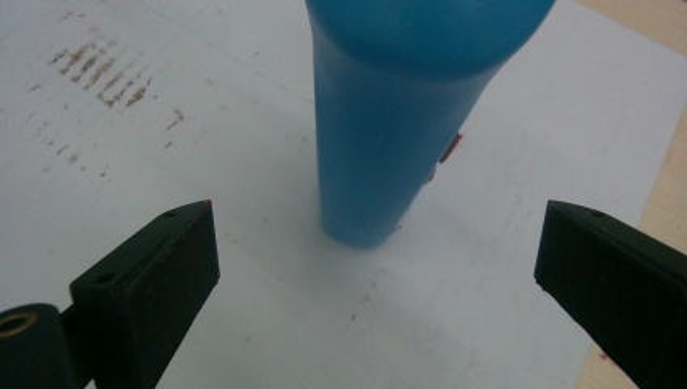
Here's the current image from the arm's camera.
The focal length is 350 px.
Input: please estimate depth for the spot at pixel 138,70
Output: 24 centimetres
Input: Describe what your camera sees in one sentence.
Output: A smooth blue object that narrows toward its base stands on a marked white surface between two dark gripper fingers, with a light wood-coloured surface at the right.
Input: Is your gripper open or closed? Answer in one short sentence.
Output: The gripper is open.
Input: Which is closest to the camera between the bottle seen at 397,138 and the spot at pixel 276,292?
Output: the bottle seen at 397,138
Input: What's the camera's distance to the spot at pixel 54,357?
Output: 5 centimetres
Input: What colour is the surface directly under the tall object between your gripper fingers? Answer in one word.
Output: White
